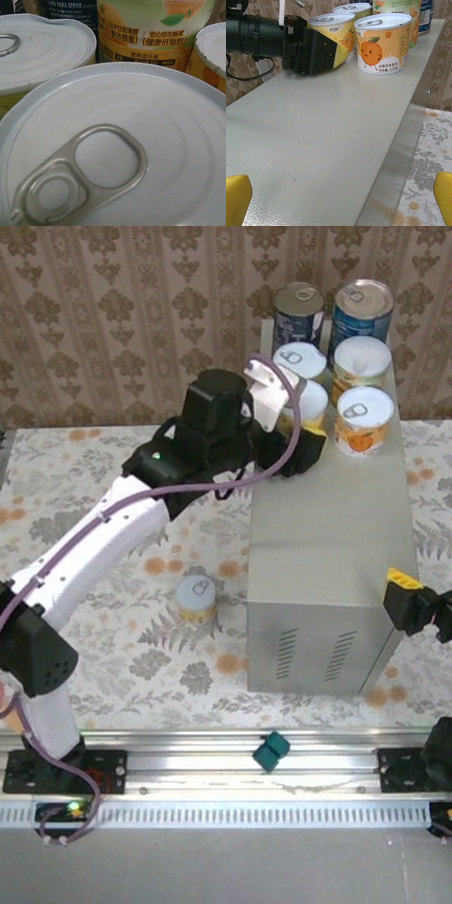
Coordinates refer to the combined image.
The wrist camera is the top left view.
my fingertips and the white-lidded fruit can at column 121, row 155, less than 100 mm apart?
yes

